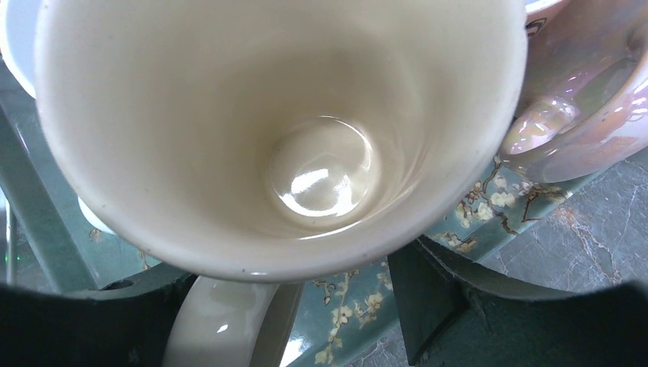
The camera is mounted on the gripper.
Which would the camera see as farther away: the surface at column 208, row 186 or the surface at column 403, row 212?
surface at column 208, row 186
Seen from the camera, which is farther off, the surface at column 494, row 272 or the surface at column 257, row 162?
surface at column 257, row 162
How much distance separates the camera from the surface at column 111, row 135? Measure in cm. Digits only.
6.9
